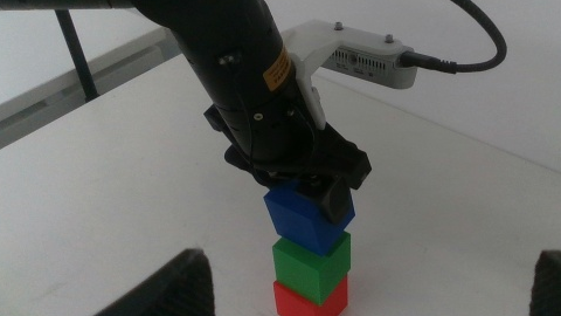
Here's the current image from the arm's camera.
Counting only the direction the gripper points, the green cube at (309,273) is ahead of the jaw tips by 27.7 centimeters.
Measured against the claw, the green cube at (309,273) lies left.
